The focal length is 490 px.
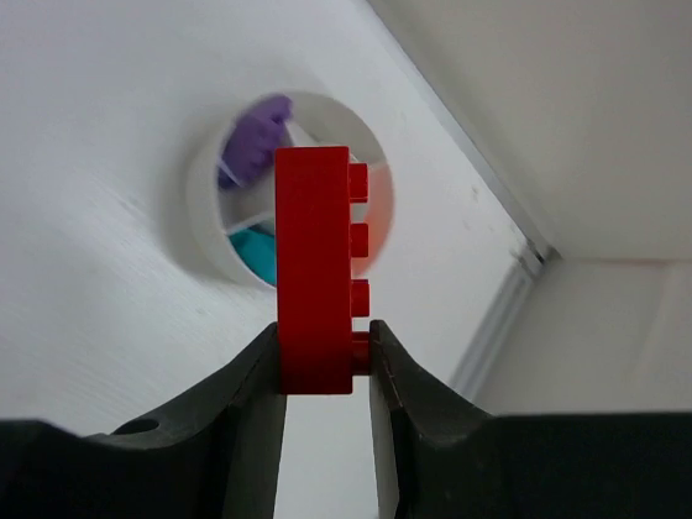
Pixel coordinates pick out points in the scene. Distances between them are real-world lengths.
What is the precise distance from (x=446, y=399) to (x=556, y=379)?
549mm

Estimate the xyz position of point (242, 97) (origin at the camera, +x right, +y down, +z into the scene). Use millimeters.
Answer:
(-89, -139, 420)

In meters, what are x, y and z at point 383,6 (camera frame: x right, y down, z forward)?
(0.039, -0.265, 0.512)

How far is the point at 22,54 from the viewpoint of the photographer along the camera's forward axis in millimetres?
334

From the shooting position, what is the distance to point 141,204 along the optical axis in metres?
0.375

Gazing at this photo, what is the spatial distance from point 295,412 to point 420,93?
14.07 inches

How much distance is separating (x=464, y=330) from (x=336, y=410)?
0.188 m

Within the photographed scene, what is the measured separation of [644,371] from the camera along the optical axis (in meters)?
0.511

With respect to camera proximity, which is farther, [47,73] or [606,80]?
[606,80]

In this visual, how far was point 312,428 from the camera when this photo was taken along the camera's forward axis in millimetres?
459

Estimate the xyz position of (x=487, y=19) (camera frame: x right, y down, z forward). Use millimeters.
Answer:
(134, -228, 463)

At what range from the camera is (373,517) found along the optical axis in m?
0.501

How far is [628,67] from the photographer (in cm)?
42.4

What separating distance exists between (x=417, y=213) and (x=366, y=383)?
188 millimetres

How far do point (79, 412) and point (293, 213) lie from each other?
1.030ft

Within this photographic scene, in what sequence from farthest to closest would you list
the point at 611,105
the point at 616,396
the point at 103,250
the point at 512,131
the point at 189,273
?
1. the point at 512,131
2. the point at 616,396
3. the point at 611,105
4. the point at 189,273
5. the point at 103,250

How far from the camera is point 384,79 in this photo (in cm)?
50.5

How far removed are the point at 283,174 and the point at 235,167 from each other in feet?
0.754

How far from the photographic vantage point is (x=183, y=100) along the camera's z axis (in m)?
0.393

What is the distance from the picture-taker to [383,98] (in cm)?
50.4

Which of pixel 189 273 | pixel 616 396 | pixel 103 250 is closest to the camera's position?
pixel 103 250

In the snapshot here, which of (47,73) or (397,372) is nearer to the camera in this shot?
(397,372)

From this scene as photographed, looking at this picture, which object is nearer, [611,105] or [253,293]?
[253,293]
